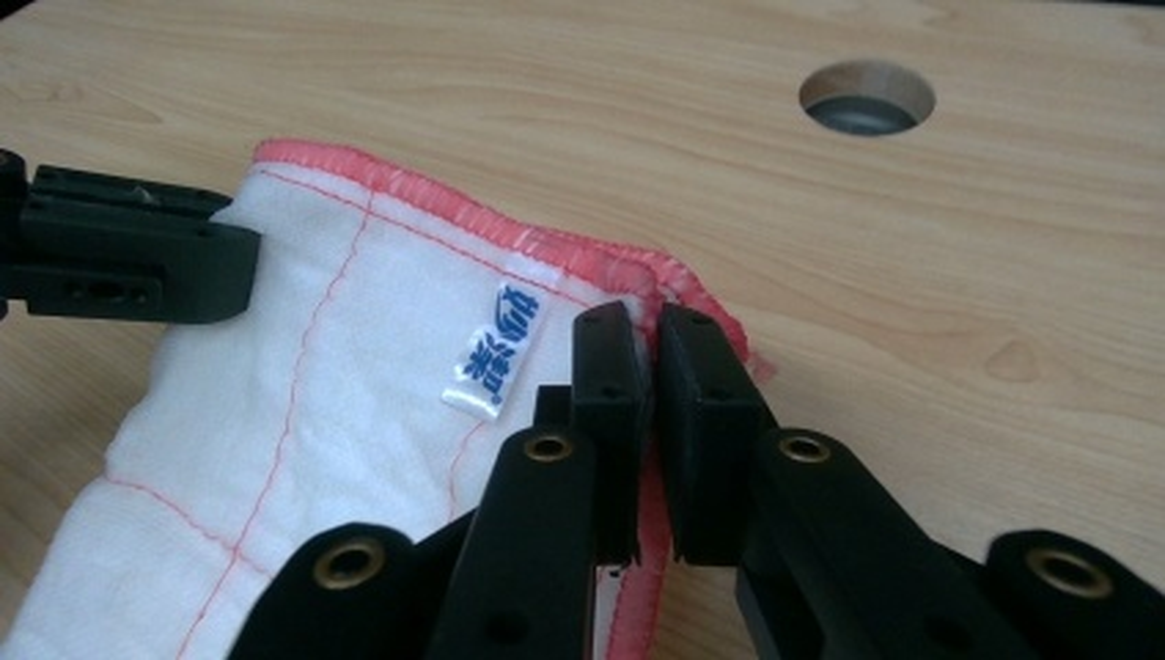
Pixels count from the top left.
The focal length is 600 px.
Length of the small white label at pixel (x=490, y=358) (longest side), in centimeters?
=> It's about 2.5 centimeters long.
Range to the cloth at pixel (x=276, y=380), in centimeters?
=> Estimated at 12.8 centimeters.
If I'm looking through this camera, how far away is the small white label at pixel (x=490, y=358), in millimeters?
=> Close to 104 millimeters.
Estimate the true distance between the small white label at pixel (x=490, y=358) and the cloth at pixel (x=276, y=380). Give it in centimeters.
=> roughly 5.6 centimeters
